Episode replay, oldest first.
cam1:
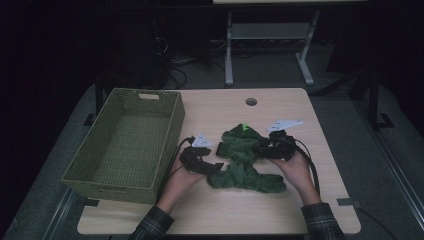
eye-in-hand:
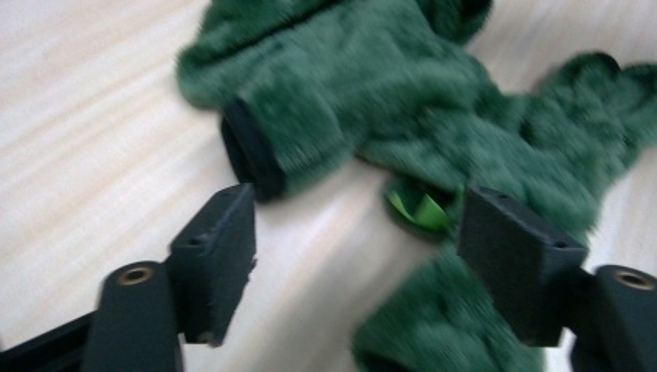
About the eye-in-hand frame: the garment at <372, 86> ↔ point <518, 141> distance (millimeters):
71
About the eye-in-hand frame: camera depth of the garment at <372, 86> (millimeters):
146
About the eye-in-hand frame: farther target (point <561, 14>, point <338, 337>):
point <561, 14>
